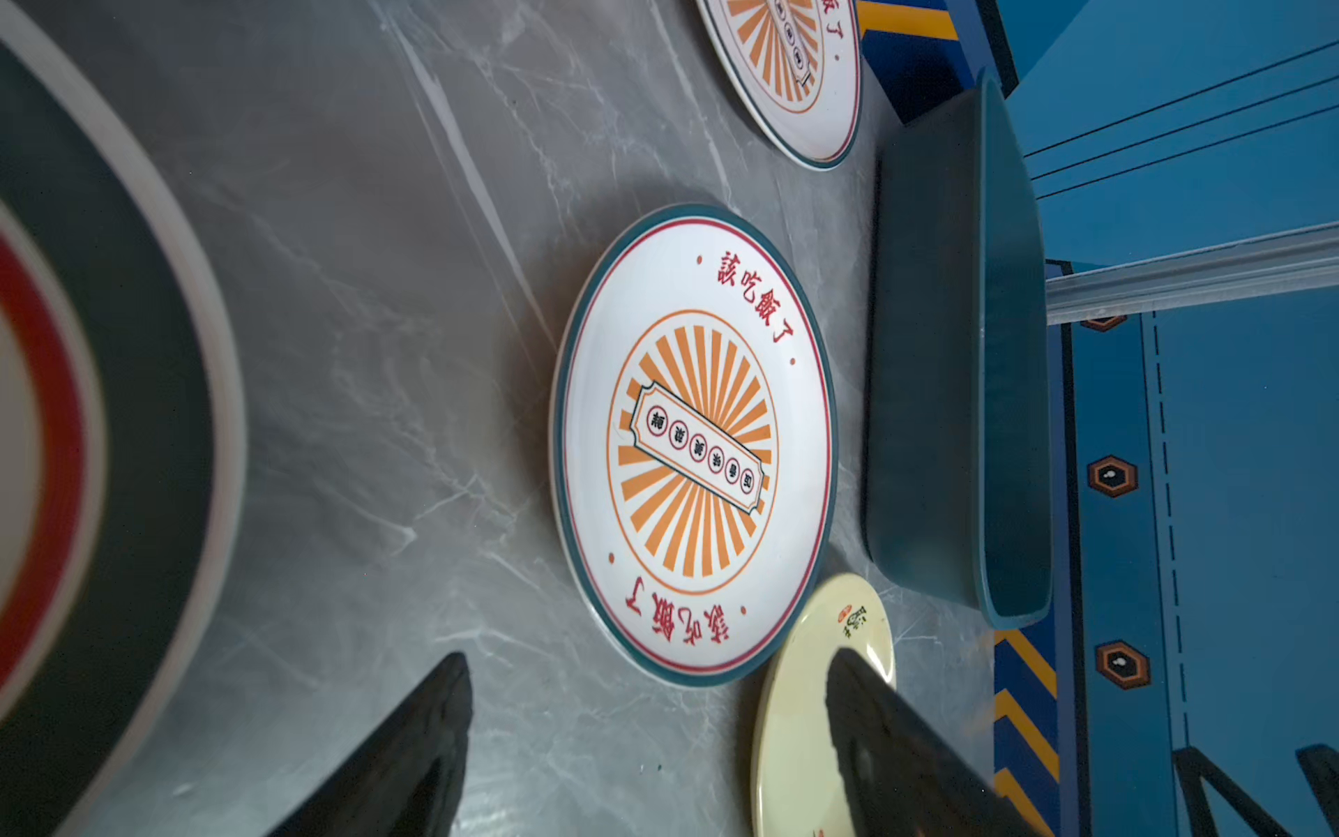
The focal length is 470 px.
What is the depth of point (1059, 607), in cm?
56.8
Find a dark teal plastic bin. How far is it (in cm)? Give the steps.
Position in the image: (959, 437)
Edge pixels: (958, 95), (958, 602)
Size in pixels = 602 - 95 = 507 px
Actual size ~ 30.0 cm
Depth = focal length * actual size / size in pixels = 470 * 30.0 / 507 = 27.8 cm
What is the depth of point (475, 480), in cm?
14.0
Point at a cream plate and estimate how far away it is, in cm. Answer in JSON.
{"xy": [844, 620], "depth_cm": 28.5}
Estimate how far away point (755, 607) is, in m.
0.21
